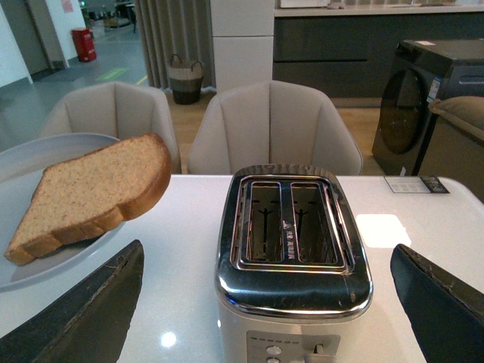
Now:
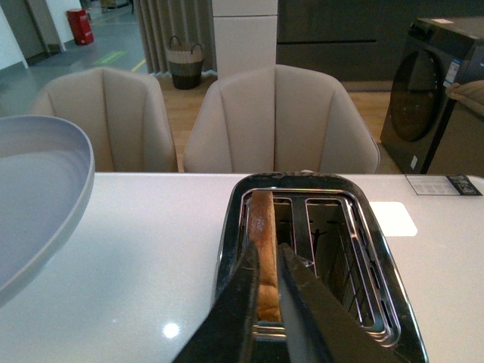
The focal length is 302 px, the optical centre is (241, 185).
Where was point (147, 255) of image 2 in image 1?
[157, 242]
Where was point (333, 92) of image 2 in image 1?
[321, 105]
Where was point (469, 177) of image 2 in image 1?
[439, 178]
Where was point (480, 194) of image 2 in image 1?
[448, 192]
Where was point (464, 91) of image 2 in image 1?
[445, 106]
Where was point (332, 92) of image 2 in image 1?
[320, 105]
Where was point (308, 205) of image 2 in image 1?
[292, 188]
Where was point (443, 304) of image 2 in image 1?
hidden
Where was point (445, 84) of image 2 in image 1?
[428, 100]
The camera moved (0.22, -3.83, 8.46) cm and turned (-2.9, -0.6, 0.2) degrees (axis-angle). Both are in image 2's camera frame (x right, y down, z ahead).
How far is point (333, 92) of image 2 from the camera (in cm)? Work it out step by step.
Match in image 1: (321, 105)
Lens distortion: small
With the camera's turn undone = (321, 105) rotated by (2.9, 0.6, -0.2) degrees = (325, 88)
Disparity in x = 325 − 333 = -8 px, too small to triangulate
Depth ≈ 79.5 cm
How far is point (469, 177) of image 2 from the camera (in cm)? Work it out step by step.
Match in image 1: (439, 178)
Lens distortion: small
With the camera's turn undone = (439, 178) rotated by (2.9, 0.6, -0.2) degrees = (444, 162)
Disparity in x = 444 − 469 = -25 px
Pixels from centre = 444 − 241 = 203 px
Depth = (focal length × move right − pixels from centre × move ahead) / disparity = (302 × 0.22 − 203 × 8.46) / (-25) = (66.44 − 1717.38) / (-25) = -1650.94 / (-25) = 66.0 cm
